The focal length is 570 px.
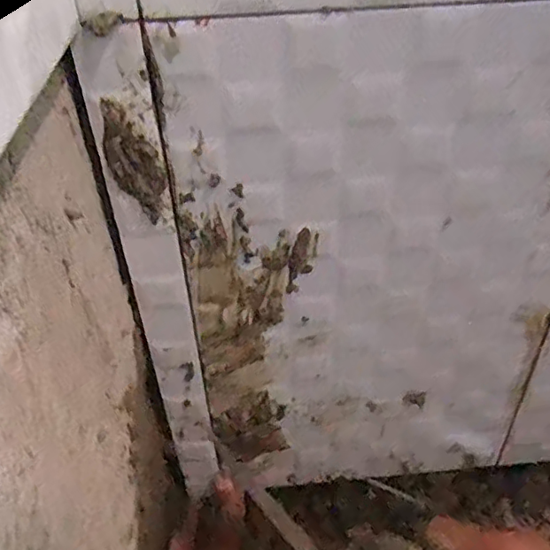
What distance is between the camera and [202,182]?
0.31 m

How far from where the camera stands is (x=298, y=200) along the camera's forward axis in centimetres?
32.7

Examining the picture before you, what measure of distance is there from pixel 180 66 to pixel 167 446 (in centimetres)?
30.9

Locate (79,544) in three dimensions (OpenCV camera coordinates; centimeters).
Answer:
(-8.4, 11.5, 24.2)

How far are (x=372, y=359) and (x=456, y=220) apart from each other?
0.12m

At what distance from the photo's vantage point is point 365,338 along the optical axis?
39.7 centimetres

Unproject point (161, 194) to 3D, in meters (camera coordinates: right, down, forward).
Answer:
(-0.062, -0.044, 0.315)

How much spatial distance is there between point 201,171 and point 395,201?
112 mm

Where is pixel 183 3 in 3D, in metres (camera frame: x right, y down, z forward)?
(-0.041, -0.122, 0.260)

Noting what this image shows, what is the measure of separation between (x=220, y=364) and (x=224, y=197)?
0.14m

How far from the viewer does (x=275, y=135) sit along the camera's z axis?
30.0 cm

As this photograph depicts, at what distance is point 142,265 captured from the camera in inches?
13.49

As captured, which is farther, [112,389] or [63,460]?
[112,389]

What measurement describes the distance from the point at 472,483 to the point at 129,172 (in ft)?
1.45

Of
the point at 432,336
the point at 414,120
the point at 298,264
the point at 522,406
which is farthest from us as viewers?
the point at 522,406

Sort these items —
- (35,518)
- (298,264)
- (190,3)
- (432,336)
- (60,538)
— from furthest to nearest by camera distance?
(432,336) → (298,264) → (190,3) → (60,538) → (35,518)

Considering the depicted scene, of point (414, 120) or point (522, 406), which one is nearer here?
point (414, 120)

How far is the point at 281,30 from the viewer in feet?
0.88

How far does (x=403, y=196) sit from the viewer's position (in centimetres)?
32.9

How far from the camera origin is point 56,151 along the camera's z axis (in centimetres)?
25.9

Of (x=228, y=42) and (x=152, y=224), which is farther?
(x=152, y=224)

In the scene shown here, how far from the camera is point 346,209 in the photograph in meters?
0.33

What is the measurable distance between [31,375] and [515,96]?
265mm
